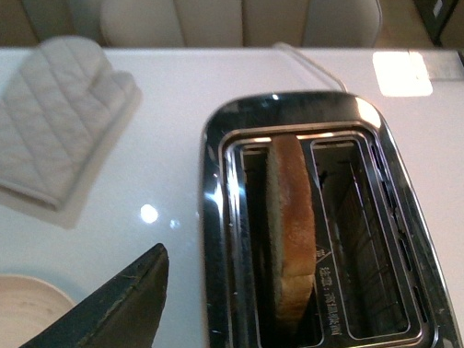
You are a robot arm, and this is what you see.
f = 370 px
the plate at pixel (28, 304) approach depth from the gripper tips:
18.3 centimeters
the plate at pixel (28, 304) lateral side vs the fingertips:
left
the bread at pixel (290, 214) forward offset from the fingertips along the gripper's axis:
9.9 centimeters
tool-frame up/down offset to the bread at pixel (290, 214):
5.6 centimeters down
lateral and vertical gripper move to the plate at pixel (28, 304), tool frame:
27.7 centimeters left, 23.2 centimeters down
